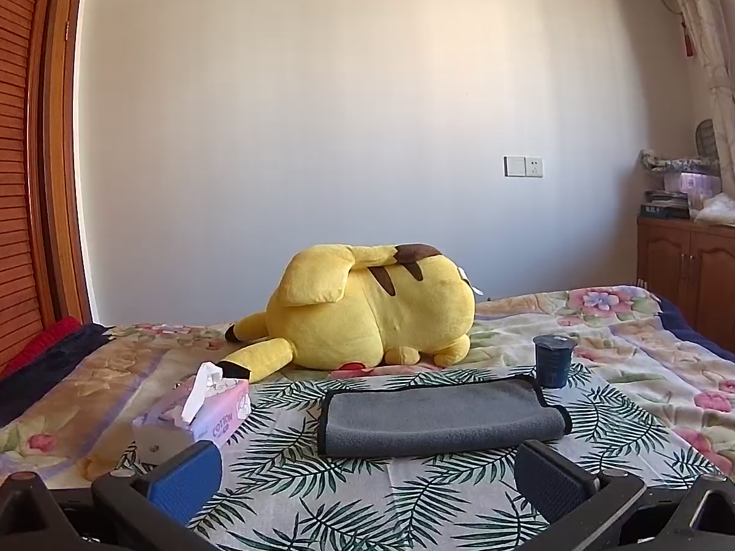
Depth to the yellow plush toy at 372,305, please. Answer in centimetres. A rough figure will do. 80 centimetres, roughly.
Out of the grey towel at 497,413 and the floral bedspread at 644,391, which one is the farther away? the floral bedspread
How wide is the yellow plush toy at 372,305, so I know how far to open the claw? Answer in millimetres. Maybe 210 millimetres.
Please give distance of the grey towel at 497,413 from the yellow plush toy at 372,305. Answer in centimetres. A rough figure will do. Just about 33 centimetres.
